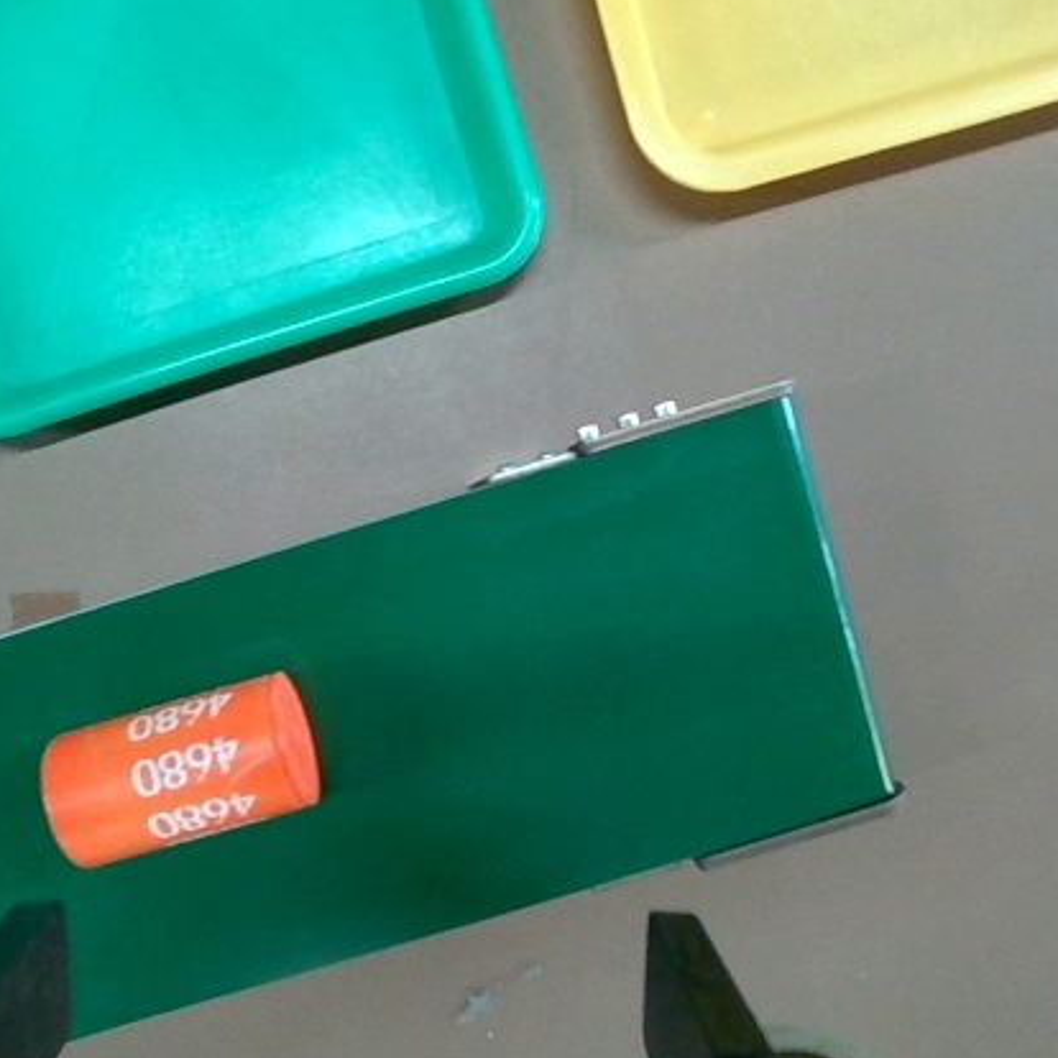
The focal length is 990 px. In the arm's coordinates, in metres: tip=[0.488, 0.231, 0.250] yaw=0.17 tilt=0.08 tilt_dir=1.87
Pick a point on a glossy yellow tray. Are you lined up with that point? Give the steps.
Glossy yellow tray: pixel (762, 67)
Going straight down, the gripper lands at: (400, 724)
Error right in the image ≈ 0.149 m
Error up in the image ≈ 0.255 m
Image right, in the arm's axes = (cos(yaw), sin(yaw)) = (cos(0.17), sin(0.17)) = (0.986, 0.169)
Image up, in the arm's axes = (-sin(yaw), cos(yaw)) = (-0.169, 0.986)
Move = error right × image right + error up × image up = 0.149 × (0.986, 0.169) + 0.255 × (-0.169, 0.986) = (0.104, 0.277) m
Goal = tip + move = (0.488, 0.231) + (0.104, 0.277) = (0.592, 0.508) m
Length of the move = √(0.104² + 0.277²) = 0.296 m
Lined up (within 0.02 m)? 0.296 ≥ 0.02, so no
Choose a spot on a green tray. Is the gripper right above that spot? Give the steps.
Green tray: pixel (149, 175)
Going straight down, the gripper lands at: (400, 724)
Error right in the image ≈ -0.102 m
Error up in the image ≈ 0.216 m
Image right, in the arm's axes = (cos(yaw), sin(yaw)) = (cos(0.17), sin(0.17)) = (0.986, 0.169)
Image up, in the arm's axes = (-sin(yaw), cos(yaw)) = (-0.169, 0.986)
Move = error right × image right + error up × image up = -0.102 × (0.986, 0.169) + 0.216 × (-0.169, 0.986) = (-0.137, 0.196) m
Goal = tip + move = (0.488, 0.231) + (-0.137, 0.196) = (0.351, 0.427) m
Length of the move = √((-0.137)² + 0.196²) = 0.239 m
Lined up (within 0.02 m)? 0.239 ≥ 0.02, so no
